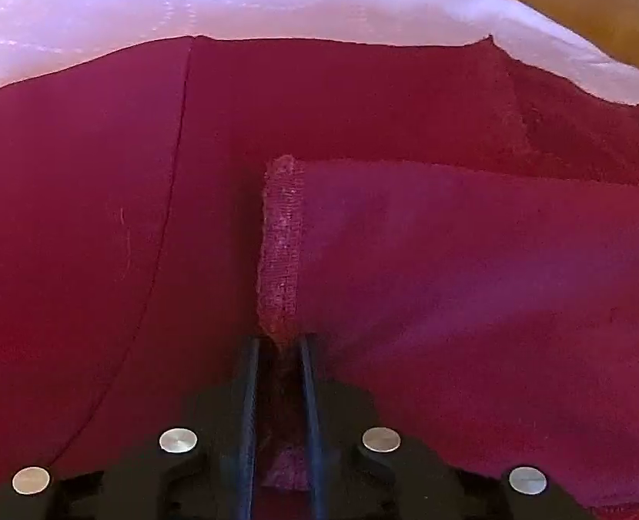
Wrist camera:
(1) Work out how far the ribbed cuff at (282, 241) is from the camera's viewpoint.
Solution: Around 5 inches
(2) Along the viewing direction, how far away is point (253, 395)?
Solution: Around 4 inches
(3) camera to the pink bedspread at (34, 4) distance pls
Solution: Around 7 inches
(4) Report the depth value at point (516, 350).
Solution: Around 5 inches
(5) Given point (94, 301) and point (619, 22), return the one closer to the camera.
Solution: Point (94, 301)
